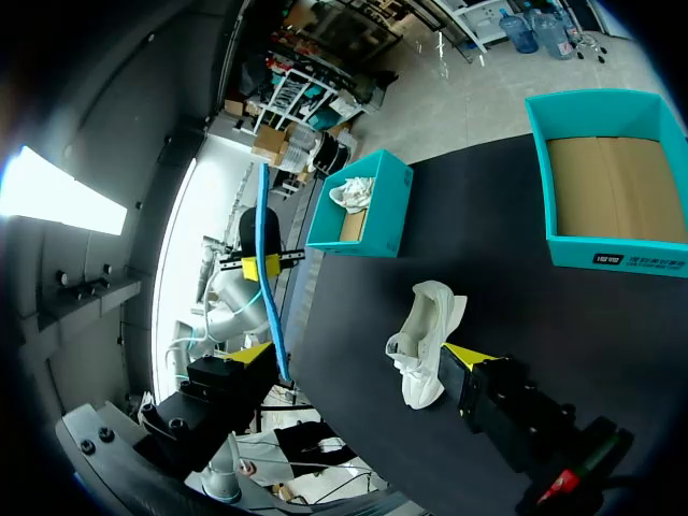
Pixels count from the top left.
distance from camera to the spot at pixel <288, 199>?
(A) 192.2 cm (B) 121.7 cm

(A) 192.2 cm

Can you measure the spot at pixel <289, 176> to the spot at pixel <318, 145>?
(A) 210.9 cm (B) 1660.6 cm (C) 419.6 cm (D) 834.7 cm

(A) 210.9 cm

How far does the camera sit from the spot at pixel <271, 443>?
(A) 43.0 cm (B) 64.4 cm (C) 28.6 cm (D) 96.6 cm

(D) 96.6 cm

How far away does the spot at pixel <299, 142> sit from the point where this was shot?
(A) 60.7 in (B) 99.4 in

(B) 99.4 in

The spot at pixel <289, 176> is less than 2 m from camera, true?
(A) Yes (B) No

(B) No

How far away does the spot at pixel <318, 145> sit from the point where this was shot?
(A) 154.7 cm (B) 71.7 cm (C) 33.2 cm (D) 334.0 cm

(A) 154.7 cm

